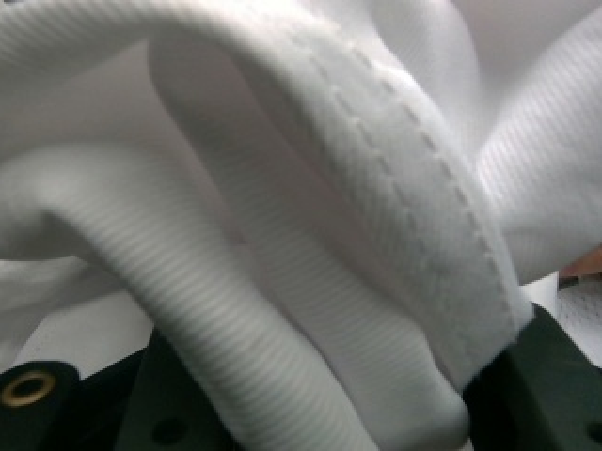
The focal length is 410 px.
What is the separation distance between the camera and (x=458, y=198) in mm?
58

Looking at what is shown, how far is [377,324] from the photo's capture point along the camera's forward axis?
0.208ft

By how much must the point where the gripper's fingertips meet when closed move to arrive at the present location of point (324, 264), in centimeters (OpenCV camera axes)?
(-0.3, -0.2, -5.2)

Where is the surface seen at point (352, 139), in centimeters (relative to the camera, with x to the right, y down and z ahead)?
(0.7, -1.1, 5.3)

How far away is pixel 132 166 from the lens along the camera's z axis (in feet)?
0.192

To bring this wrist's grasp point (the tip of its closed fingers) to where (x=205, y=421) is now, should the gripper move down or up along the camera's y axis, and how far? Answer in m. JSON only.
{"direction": "down", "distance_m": 0.020}

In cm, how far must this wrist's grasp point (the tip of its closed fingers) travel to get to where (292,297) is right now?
5.2

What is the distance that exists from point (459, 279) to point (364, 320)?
0.051ft

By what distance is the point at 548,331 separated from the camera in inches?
2.78

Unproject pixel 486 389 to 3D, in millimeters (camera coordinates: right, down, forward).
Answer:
(31, 27, 69)

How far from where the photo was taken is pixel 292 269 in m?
0.062

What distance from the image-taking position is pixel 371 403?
0.216ft

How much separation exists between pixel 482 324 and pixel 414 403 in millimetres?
17

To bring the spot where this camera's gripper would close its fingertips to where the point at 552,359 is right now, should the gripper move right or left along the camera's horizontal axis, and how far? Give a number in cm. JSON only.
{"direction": "right", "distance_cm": 3.3}

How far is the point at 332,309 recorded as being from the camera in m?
0.063

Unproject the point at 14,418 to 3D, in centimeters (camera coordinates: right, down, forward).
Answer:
(-4.1, 2.7, 5.6)

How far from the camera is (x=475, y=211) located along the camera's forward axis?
0.195 ft

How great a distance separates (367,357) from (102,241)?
4.3cm

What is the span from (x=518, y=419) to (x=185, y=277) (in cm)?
5.3

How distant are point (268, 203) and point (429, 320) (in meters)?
0.031

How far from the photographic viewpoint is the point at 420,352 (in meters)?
0.065

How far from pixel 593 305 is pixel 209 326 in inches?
12.81
